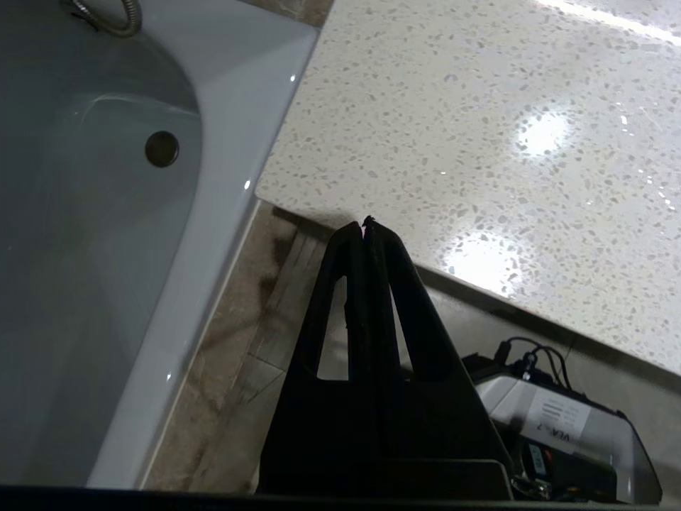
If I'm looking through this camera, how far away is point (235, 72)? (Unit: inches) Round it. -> 23in
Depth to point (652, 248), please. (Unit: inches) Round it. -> 12in
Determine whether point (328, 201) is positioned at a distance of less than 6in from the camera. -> no
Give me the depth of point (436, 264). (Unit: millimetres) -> 320mm
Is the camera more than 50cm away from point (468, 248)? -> no
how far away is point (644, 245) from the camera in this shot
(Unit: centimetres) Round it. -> 30cm
